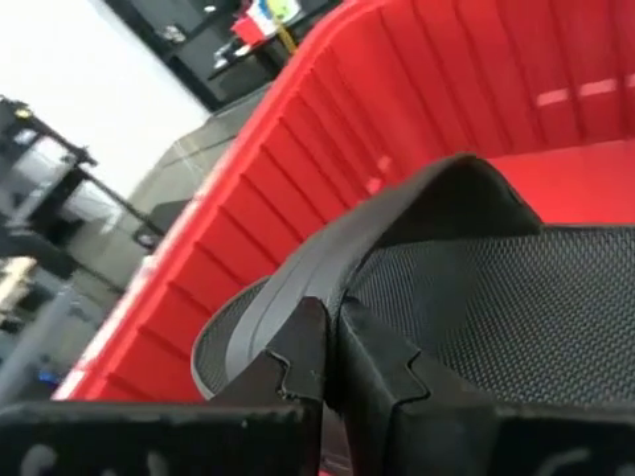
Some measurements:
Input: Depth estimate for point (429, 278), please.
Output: 0.163 meters
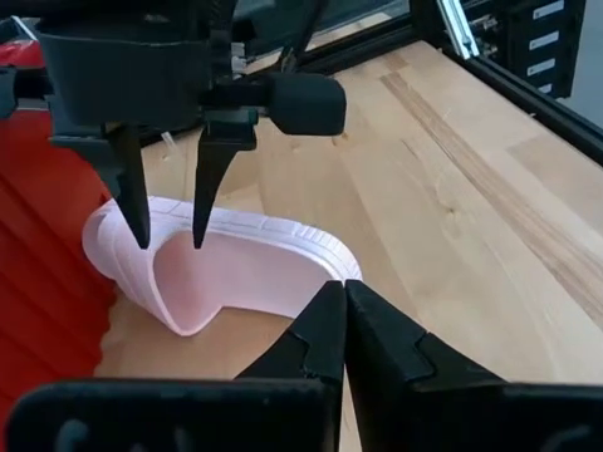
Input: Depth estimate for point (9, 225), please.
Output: 0.281 meters
